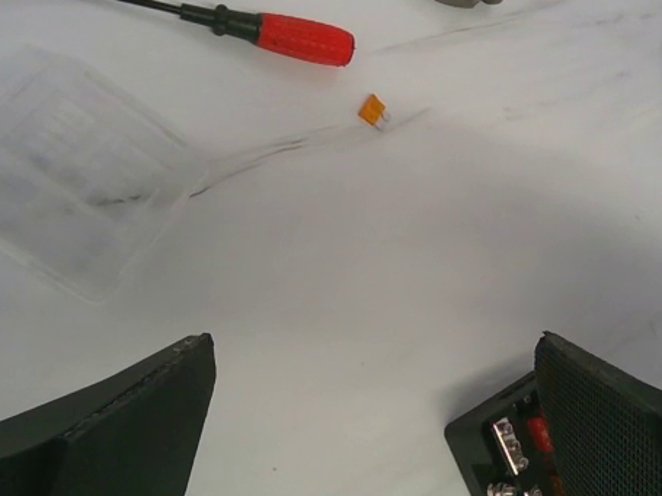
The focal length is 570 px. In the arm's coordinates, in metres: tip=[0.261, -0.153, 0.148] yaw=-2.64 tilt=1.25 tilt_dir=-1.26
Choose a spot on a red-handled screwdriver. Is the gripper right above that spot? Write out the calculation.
Red-handled screwdriver: pixel (301, 38)
Going straight down, the gripper lands at: (213, 394)
Gap right in the image: about 0.027 m
Gap up in the image: about 0.199 m
Image right, in the arm's axes = (cos(yaw), sin(yaw)) = (cos(-2.64), sin(-2.64)) = (-0.877, -0.481)
Image up, in the arm's axes = (-sin(yaw), cos(yaw)) = (0.481, -0.877)
Move = gap right * image right + gap up * image up = 0.027 * (-0.877, -0.481) + 0.199 * (0.481, -0.877) = (0.072, -0.188) m
Goal = tip + move = (0.261, -0.153) + (0.072, -0.188) = (0.333, -0.341) m
Length of the move = sqrt(0.072^2 + (-0.188)^2) = 0.201 m
Lined up (within 0.02 m)? 0.201 >= 0.02, so no
